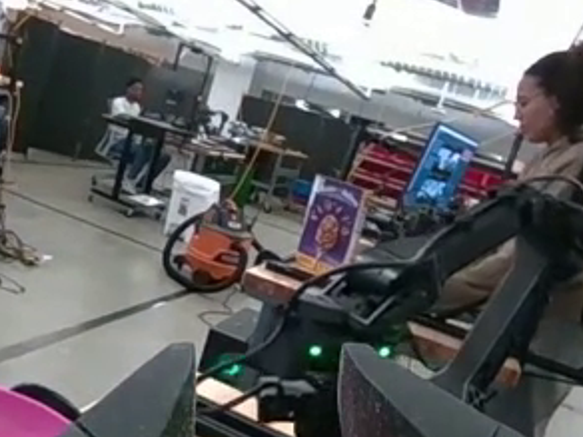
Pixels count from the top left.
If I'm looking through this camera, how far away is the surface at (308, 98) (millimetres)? It's 5808 mm away.
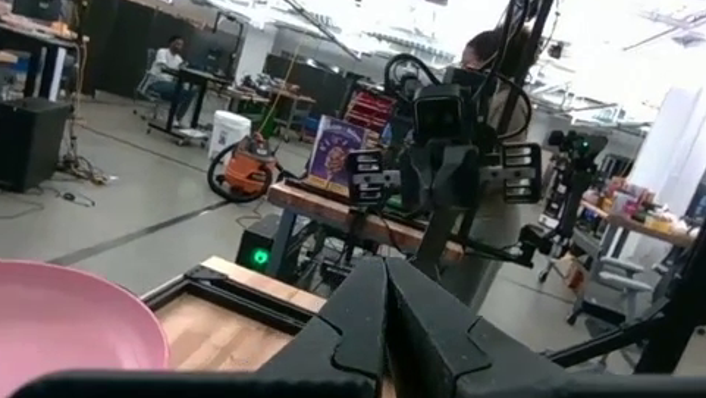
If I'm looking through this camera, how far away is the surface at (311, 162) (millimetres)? It's 2278 mm away.
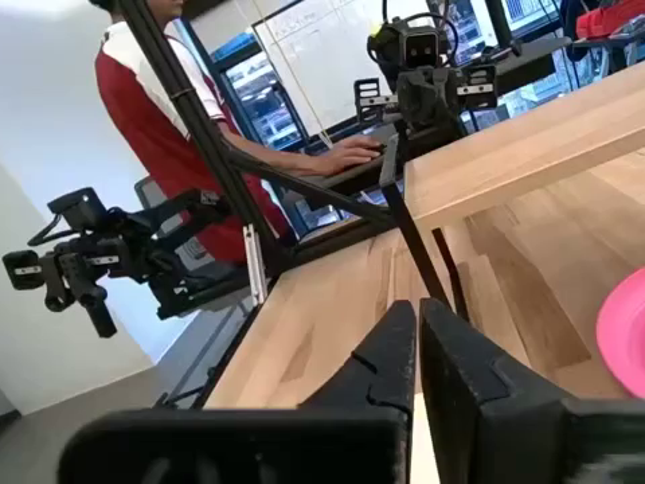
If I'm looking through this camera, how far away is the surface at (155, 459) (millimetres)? It's 38 mm away.
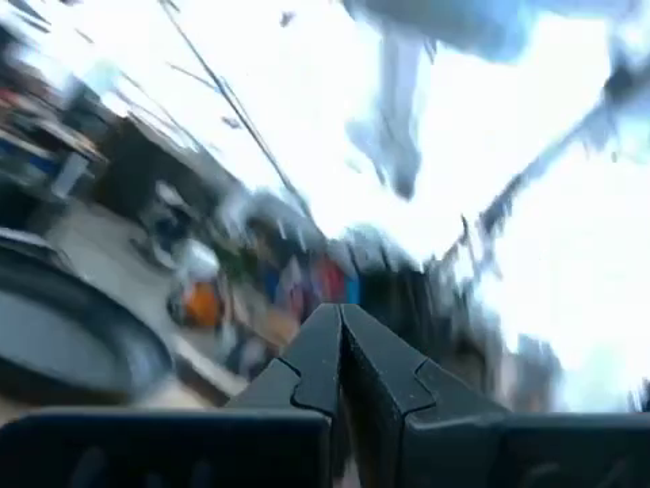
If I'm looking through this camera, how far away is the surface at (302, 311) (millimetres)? It's 2297 mm away.
